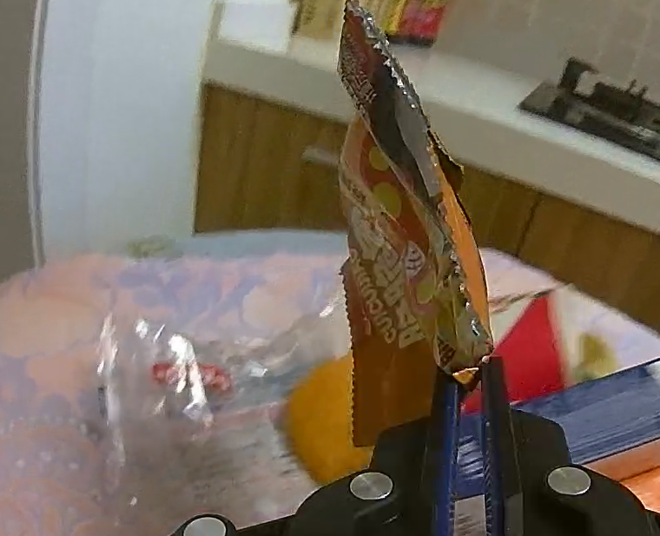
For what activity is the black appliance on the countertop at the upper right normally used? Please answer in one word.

Cooking

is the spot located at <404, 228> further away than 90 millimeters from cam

Yep.

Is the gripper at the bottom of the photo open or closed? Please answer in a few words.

Closed, or nearly closed

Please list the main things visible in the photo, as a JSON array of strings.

["robot gripper", "crumpled wrapper", "clear plastic packaging", "round orange-yellow object", "red triangular shape", "blue object", "patterned tablecloth", "wooden cabinets", "countertop", "stove"]

